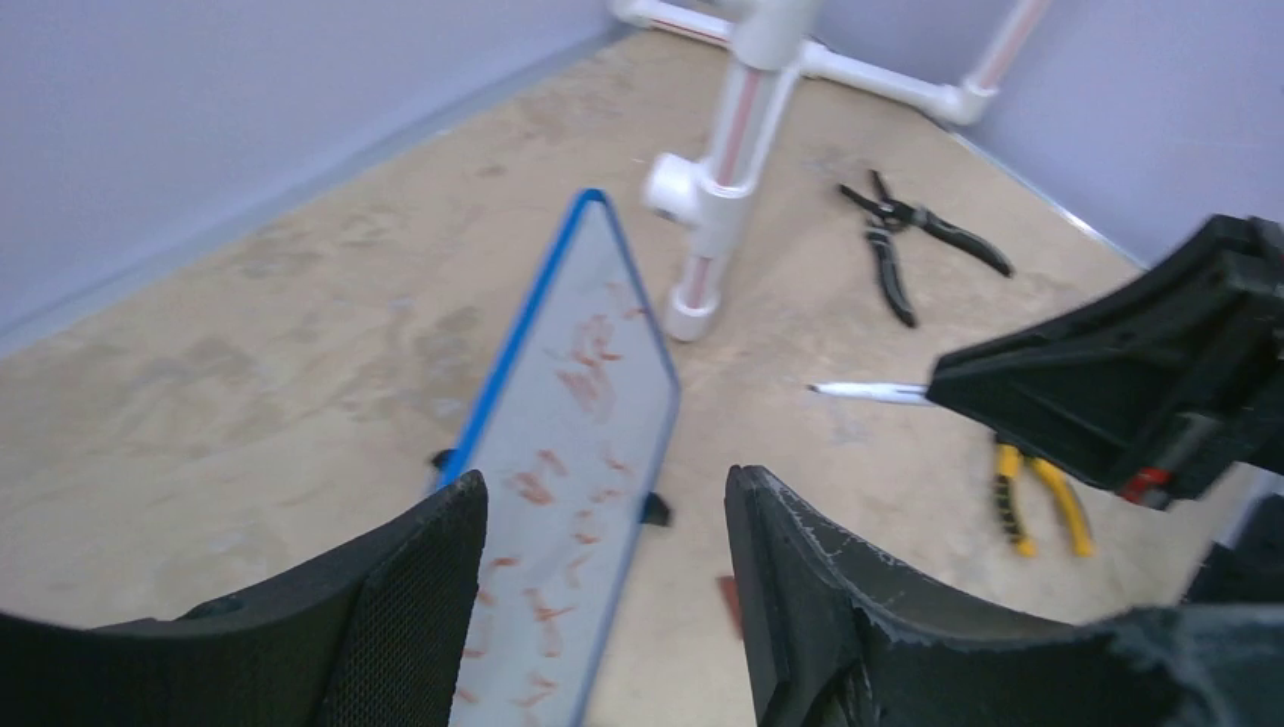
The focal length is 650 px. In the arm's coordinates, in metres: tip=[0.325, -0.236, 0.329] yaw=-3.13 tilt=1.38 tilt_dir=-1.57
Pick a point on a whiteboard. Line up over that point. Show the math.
Whiteboard: pixel (564, 443)
Where the gripper would land: (610, 655)
Gap right in the image ≈ -0.025 m
Gap up in the image ≈ 0.076 m
Image right, in the arm's axes = (cos(yaw), sin(yaw)) = (cos(-3.13), sin(-3.13)) = (-1.000, -0.012)
Image up, in the arm's axes = (-sin(yaw), cos(yaw)) = (0.012, -1.000)
Move = gap right * image right + gap up * image up = -0.025 * (-1.000, -0.012) + 0.076 * (0.012, -1.000) = (0.026, -0.076) m
Target = tip + move = (0.325, -0.236) + (0.026, -0.076) = (0.351, -0.312) m
Length of the move = sqrt(0.026^2 + (-0.076)^2) = 0.080 m
Lined up to begin with (within 0.02 m)? 0.080 >= 0.02, so no
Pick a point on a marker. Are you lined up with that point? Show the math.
Marker: pixel (880, 393)
Where the gripper would land: (610, 655)
Gap right in the image ≈ 0.128 m
Gap up in the image ≈ 0.098 m
Image right, in the arm's axes = (cos(yaw), sin(yaw)) = (cos(-3.13), sin(-3.13)) = (-1.000, -0.012)
Image up, in the arm's axes = (-sin(yaw), cos(yaw)) = (0.012, -1.000)
Move = gap right * image right + gap up * image up = 0.128 * (-1.000, -0.012) + 0.098 * (0.012, -1.000) = (-0.127, -0.100) m
Target = tip + move = (0.325, -0.236) + (-0.127, -0.100) = (0.198, -0.336) m
Length of the move = sqrt((-0.127)^2 + (-0.100)^2) = 0.162 m
Lined up (within 0.02 m)? 0.162 >= 0.02, so no
